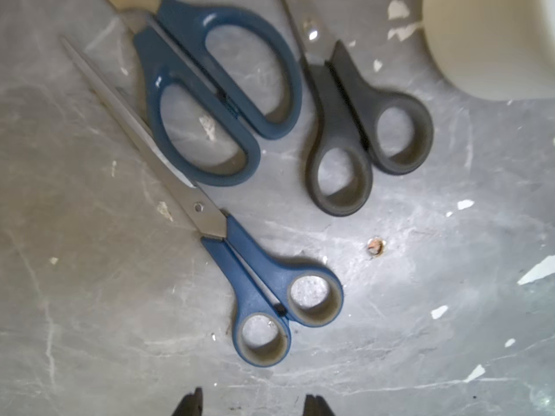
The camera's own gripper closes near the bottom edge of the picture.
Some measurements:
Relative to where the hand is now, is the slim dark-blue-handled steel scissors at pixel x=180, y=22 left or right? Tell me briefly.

My answer: left.

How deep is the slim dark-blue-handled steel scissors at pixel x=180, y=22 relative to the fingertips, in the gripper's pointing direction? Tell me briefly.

Around 0.080 metres to go.

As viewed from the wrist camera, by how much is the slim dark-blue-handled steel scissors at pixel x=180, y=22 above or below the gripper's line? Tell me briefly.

0.110 metres up relative to the gripper axis.

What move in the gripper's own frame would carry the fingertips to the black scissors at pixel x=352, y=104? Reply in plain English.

To get to the black scissors at pixel x=352, y=104: 0.047 metres to the right, 0.082 metres up and 0.081 metres forward.

